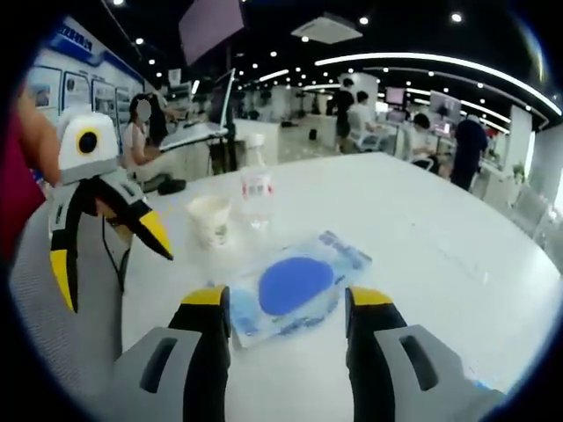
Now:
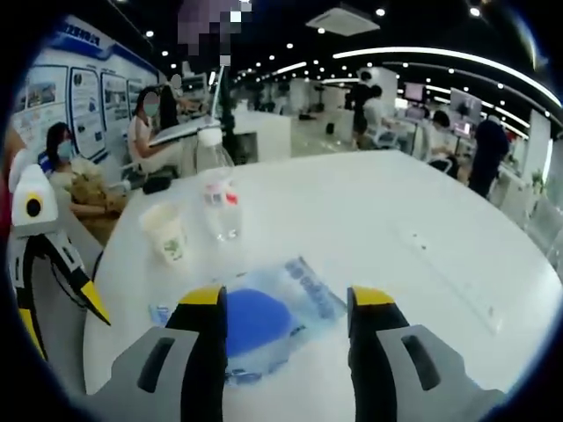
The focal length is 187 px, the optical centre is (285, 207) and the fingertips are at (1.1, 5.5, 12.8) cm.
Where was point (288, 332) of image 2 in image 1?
[333, 282]
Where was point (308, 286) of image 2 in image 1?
[339, 248]
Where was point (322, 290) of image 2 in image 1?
[351, 249]
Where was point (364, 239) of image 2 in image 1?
[370, 220]
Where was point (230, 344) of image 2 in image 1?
[283, 301]
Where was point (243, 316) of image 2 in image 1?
[291, 278]
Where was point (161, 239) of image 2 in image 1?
[214, 224]
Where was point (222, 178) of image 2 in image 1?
[261, 173]
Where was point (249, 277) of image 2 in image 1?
[292, 249]
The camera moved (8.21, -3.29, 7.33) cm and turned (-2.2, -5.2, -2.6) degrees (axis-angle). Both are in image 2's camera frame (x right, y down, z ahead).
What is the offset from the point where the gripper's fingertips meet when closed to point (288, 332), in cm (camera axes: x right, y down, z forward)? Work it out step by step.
In image 1: (333, 282)
Lens distortion: too large to triangulate
Estimated depth ≈ 16.5 cm
Right of the camera ≈ 0.4 cm
Down from the camera ≈ 13.3 cm
Offset = (right, down, depth) - fingertips = (0.4, 13.3, 16.5) - (1.1, 5.5, 12.8) = (-0.7, 7.8, 3.7) cm
Between the fingers? no
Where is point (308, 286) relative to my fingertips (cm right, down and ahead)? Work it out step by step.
In image 1: (339, 248)
Lens distortion: small
Without the rotation = (339, 248) rotated by (2.2, 5.2, 2.6) degrees = (356, 245)
Disparity in x = 356 - 308 = 48 px
Pixels from centre = 356 - 285 = 71 px
Depth = (focal length * move right - pixels from centre * move ahead) / disparity = (187 * 8.21 - 71 * 7.33) / 48 = (1535.27 - 520.43) / 48 = 1014.84 / 48 = 21.1 cm
Right of the camera ≈ 2.8 cm
Down from the camera ≈ 9.6 cm
Offset = (right, down, depth) - fingertips = (2.8, 9.6, 21.1) - (1.1, 5.5, 12.8) = (1.7, 4.1, 8.3) cm
Between the fingers? no
